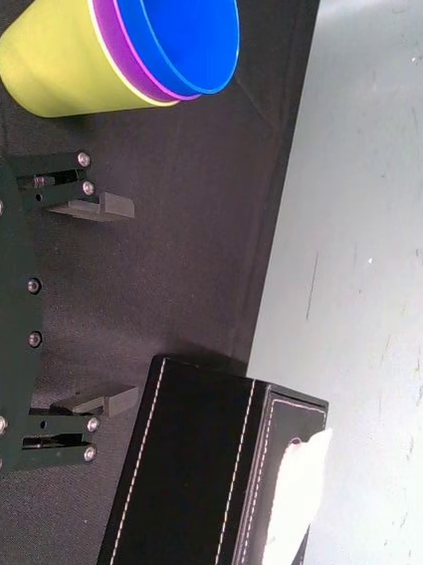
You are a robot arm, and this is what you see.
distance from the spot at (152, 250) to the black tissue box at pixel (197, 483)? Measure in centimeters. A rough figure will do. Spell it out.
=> Sixteen centimetres.
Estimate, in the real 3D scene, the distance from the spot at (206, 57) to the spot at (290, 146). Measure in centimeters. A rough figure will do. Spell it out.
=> Thirty centimetres.
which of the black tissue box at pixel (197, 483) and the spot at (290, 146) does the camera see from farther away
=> The spot at (290, 146).
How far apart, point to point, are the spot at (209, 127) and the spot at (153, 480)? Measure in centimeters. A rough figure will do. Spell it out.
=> Twenty-seven centimetres.
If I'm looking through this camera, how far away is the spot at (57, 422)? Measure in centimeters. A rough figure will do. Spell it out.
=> Fifteen centimetres.
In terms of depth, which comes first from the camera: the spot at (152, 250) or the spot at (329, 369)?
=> The spot at (152, 250).
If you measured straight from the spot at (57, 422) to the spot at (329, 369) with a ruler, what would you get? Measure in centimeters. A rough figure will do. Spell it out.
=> Fifty-three centimetres.
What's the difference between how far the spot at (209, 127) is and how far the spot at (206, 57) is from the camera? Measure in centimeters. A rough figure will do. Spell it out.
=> Sixteen centimetres.
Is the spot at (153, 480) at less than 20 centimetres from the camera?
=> No.
